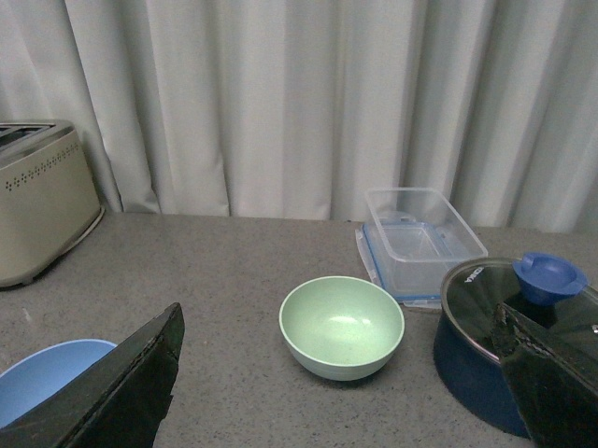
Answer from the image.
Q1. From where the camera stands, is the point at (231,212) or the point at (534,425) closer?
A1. point at (534,425)

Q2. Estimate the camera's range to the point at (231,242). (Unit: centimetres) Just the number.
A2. 64.2

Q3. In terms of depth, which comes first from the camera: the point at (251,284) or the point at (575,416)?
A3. point at (575,416)

